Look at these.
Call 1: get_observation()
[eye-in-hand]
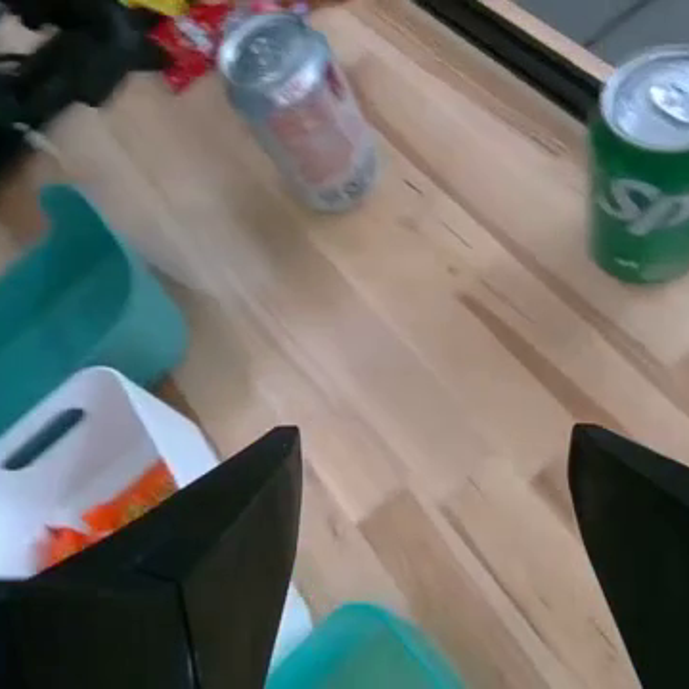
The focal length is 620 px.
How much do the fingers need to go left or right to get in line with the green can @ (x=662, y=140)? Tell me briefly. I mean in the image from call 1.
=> Estimate: 10.2 cm to the right.
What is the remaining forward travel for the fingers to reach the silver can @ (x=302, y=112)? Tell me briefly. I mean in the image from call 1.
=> Roughly 27.5 cm ahead of the tips.
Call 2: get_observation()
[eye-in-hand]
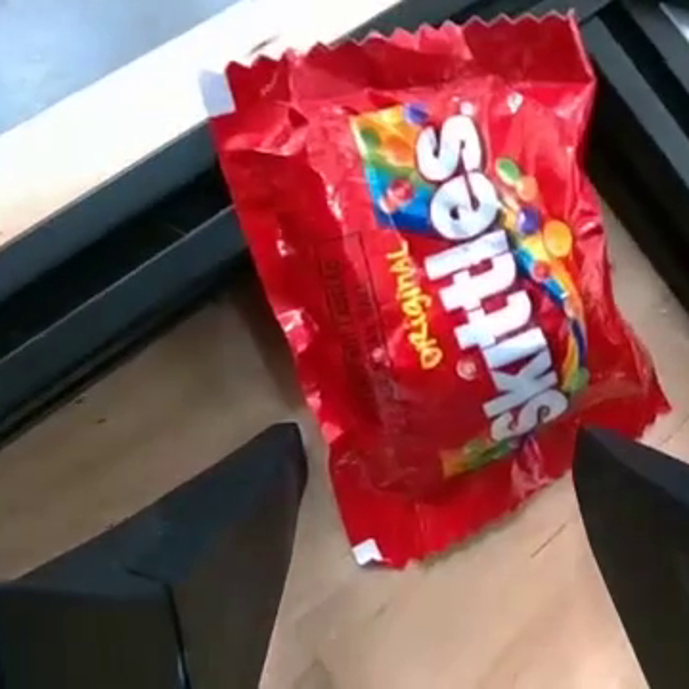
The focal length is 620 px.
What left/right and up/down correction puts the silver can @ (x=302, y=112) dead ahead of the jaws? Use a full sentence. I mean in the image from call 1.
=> The move is 5.7 cm to the left and 5.6 cm up.
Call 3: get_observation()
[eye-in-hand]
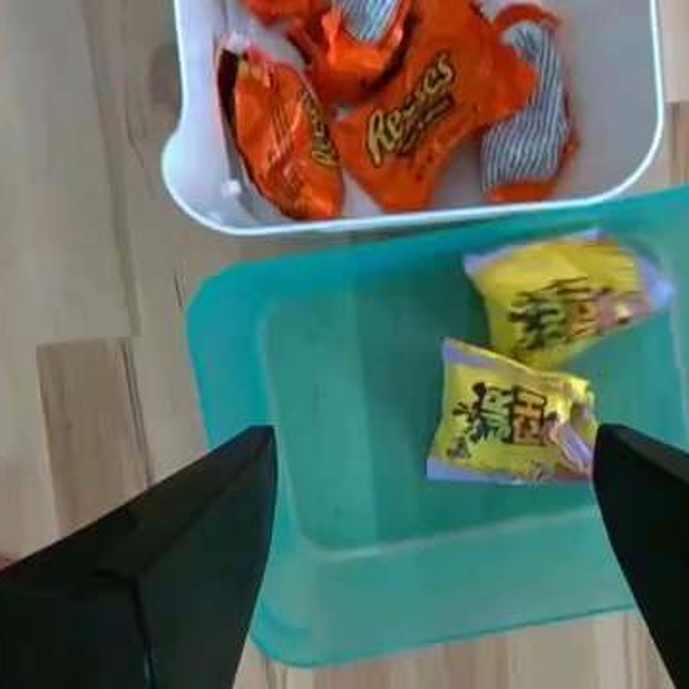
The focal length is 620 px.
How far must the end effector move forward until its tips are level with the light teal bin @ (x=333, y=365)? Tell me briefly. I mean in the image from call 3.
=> Looks like 13.8 cm.
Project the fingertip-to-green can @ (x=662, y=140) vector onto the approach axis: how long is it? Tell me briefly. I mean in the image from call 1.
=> About 17.1 cm along the axis.
